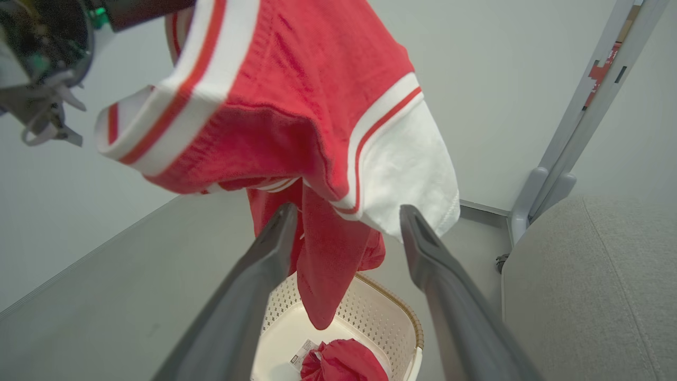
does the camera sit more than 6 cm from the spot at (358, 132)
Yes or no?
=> Yes
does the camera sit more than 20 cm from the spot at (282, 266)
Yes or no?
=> No
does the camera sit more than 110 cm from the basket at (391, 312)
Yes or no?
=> No
